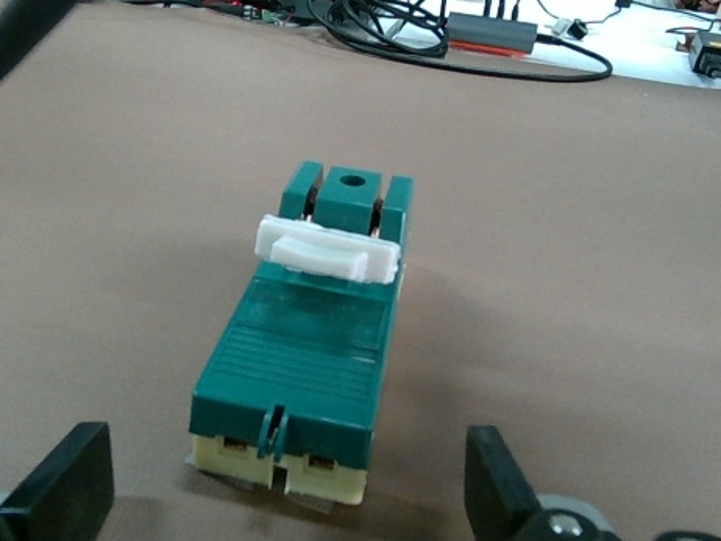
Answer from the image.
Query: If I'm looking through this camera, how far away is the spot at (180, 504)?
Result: Approx. 150 millimetres.
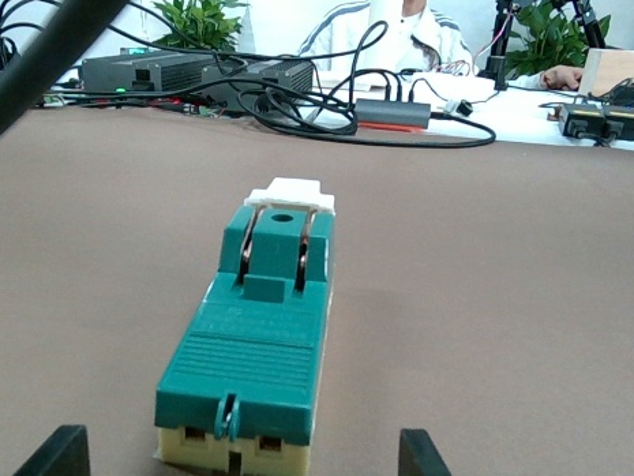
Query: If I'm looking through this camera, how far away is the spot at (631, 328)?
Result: Approx. 246 millimetres.
